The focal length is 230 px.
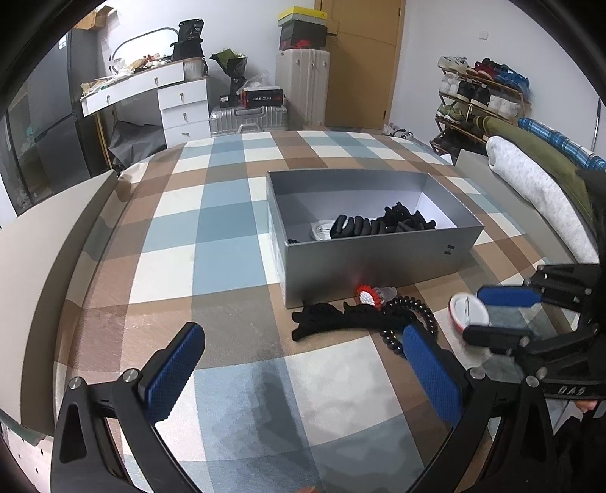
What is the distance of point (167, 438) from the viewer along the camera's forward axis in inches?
3.72

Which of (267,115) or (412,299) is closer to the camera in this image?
(412,299)

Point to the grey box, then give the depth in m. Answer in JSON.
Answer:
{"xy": [378, 258], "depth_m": 0.154}

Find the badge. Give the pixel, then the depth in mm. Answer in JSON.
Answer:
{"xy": [467, 309], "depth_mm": 147}

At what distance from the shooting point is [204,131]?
1.347 meters

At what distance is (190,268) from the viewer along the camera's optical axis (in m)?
0.193

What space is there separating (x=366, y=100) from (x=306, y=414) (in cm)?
249.4

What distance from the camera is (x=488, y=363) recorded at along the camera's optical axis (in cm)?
13.8

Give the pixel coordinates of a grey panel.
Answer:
(38,247)

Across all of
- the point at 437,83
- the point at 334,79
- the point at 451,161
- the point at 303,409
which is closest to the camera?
the point at 303,409

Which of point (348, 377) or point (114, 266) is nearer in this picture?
point (348, 377)

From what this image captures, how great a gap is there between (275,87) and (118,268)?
1383 mm

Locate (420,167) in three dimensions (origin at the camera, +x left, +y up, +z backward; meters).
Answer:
(-0.241, 0.189, -0.409)

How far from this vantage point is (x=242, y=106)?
45.61 inches

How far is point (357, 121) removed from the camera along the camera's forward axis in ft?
6.630

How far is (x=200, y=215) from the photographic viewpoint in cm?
24.7

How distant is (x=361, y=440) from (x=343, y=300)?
4.20 inches

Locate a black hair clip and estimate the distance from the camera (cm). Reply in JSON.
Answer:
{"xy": [325, 322], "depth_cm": 15.4}

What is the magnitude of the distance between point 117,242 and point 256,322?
0.199m

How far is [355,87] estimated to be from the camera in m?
1.739

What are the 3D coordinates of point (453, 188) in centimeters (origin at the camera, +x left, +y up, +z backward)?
(-28.6, 13.5, -36.2)
